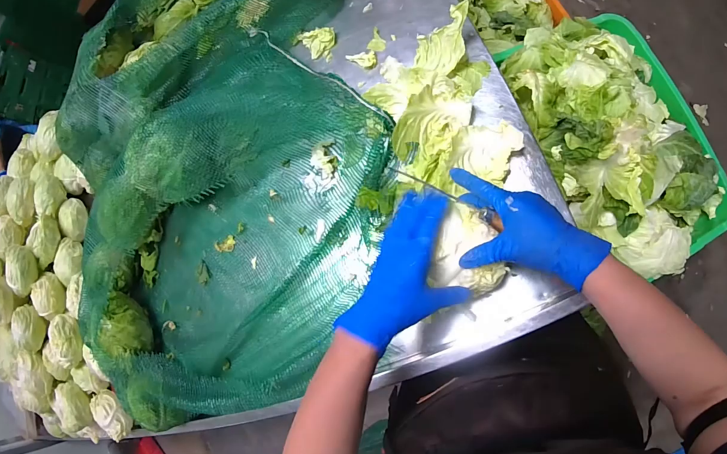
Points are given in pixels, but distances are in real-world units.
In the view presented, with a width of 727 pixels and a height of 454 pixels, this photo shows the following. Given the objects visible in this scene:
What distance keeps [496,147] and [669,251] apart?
1.392 ft

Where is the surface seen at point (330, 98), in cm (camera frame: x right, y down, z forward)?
(-5.8, -19.5, 55.0)

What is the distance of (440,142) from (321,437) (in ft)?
1.379

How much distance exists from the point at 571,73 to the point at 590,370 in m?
0.509

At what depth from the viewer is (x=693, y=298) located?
1.096 metres

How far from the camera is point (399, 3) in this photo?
1.964 ft

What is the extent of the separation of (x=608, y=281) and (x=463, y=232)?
166 millimetres

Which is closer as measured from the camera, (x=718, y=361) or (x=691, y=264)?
(x=718, y=361)

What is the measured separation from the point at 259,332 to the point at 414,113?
0.441 meters

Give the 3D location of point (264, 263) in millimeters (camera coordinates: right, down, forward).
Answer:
(-172, 61, 618)

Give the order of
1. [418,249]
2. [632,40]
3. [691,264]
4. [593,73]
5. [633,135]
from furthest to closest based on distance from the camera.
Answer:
[691,264] > [632,40] > [593,73] > [633,135] > [418,249]

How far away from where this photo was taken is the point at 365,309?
374 millimetres

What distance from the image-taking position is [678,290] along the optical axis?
3.574 feet

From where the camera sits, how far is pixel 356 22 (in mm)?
618

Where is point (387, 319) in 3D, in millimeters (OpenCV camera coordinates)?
(22, 91, 359)

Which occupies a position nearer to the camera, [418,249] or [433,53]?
[418,249]

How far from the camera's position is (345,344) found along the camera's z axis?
356 millimetres

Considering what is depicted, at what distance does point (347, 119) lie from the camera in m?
0.559

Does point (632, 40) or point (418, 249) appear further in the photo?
point (632, 40)

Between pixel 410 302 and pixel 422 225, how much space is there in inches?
3.24

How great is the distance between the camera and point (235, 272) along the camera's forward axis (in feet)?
2.080

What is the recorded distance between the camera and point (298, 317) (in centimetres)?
59.1

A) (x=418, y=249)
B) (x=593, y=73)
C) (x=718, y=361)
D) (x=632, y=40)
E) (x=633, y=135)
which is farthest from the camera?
(x=632, y=40)
